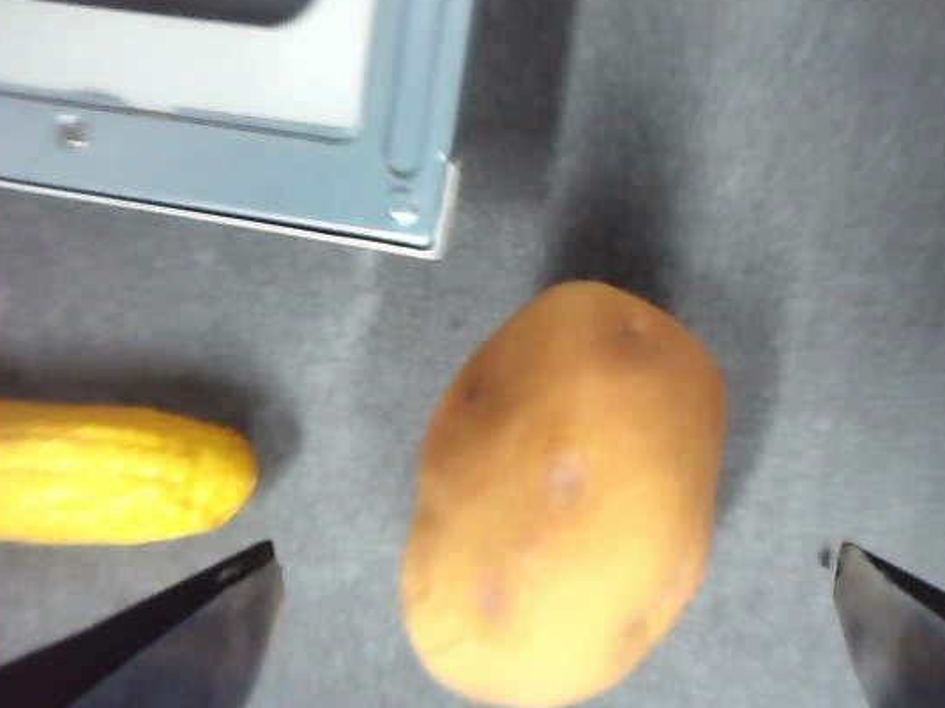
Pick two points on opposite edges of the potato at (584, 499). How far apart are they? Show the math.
Actual size: about 6.3 cm
Edges: (419, 471), (712, 522)
Size in the image = sqrt((712 - 419)^2 + (522 - 471)^2) = 297 px
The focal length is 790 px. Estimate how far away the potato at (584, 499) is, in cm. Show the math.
Depth = focal length * actual size / size in the image = 790 * 6.3 / 297 = 16.8 cm
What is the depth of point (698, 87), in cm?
19.4
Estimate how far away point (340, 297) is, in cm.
21.4
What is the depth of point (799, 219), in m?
0.194
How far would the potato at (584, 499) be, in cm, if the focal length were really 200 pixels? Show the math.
Depth = focal length * actual size / size in the image = 200 * 6.3 / 297 = 4.2 cm
